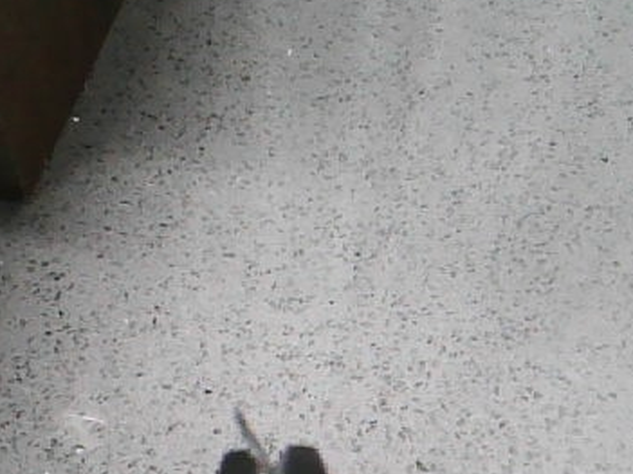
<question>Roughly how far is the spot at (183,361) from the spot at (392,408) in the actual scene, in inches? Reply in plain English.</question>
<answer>The distance of the spot at (183,361) from the spot at (392,408) is about 2.8 inches.</answer>
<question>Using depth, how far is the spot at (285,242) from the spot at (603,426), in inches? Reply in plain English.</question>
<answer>From the spot at (285,242) to the spot at (603,426) it is 4.9 inches.</answer>
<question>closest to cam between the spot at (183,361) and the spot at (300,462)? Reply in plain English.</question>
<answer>Looking at the spot at (183,361) and the spot at (300,462), the camera sits closer to the spot at (300,462).</answer>
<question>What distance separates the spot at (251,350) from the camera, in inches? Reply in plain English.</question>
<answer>Seen from the camera, the spot at (251,350) lies at a depth of 11.7 inches.</answer>
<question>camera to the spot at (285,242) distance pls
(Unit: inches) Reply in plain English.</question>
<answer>The spot at (285,242) sits 12.8 inches from the camera.</answer>
